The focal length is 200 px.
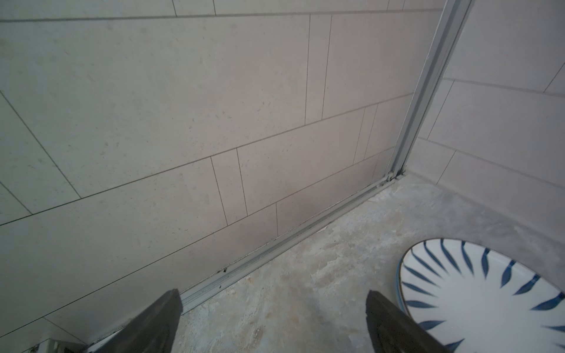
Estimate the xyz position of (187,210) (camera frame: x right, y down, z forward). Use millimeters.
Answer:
(-117, 29, 270)

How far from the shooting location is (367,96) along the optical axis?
0.364 m

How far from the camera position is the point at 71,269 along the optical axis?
0.728 feet

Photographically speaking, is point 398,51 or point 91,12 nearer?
point 91,12

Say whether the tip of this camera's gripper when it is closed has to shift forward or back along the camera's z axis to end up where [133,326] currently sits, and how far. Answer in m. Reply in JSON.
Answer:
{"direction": "back", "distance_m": 0.026}

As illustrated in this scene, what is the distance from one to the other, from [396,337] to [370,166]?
0.476m

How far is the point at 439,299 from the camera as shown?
25.5 centimetres

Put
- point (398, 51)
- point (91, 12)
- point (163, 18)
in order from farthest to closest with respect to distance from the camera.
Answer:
point (398, 51), point (163, 18), point (91, 12)

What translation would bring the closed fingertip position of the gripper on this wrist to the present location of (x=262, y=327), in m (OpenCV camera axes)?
(-0.012, 0.116, 0.158)

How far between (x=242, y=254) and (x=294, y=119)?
9.70 inches

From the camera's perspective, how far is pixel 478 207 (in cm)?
40.7

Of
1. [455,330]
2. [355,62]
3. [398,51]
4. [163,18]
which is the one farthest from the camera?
[398,51]

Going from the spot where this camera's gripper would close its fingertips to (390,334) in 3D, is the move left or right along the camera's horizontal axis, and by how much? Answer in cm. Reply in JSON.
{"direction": "right", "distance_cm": 4.6}

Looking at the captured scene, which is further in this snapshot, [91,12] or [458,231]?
[458,231]

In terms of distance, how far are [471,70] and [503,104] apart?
0.262 feet

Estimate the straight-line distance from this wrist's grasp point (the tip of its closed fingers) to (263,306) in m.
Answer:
0.204

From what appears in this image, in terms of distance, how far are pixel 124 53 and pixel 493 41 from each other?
0.552 m

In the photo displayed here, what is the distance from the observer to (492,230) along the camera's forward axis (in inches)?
14.03

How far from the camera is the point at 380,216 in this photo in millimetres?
387

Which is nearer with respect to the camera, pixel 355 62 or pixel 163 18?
pixel 163 18

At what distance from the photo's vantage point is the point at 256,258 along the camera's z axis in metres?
0.371

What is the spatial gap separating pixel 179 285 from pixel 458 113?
62.0 cm

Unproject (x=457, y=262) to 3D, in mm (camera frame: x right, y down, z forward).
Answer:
(274, 102, 291)

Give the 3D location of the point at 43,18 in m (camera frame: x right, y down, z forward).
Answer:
(-0.164, -0.114, 0.142)

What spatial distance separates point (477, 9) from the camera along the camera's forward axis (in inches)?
13.60

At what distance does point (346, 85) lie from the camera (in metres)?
0.323

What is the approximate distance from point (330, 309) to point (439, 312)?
13.3cm
